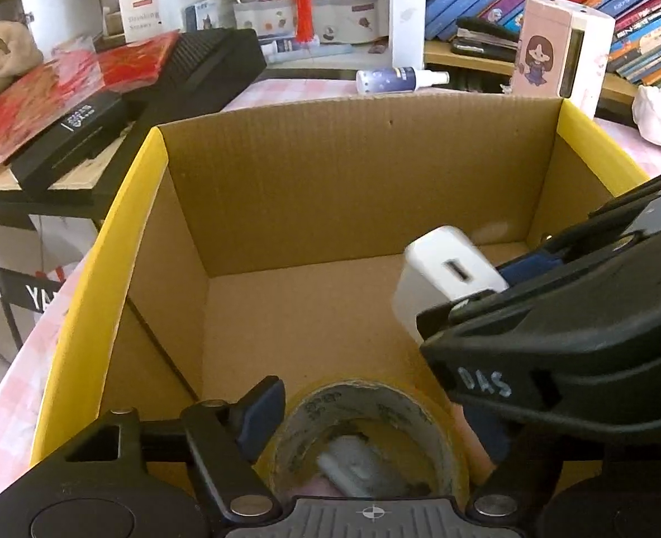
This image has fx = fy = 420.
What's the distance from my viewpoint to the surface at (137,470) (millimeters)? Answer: Roughly 68 mm
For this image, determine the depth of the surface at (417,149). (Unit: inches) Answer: Roughly 8.8 in
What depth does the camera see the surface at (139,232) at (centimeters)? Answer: Roughly 16.9 cm
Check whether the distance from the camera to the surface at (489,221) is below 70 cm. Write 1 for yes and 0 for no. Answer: 1
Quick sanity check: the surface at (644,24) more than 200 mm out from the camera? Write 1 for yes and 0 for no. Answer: 1
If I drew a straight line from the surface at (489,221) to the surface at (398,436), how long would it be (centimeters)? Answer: Roughly 15.7 cm
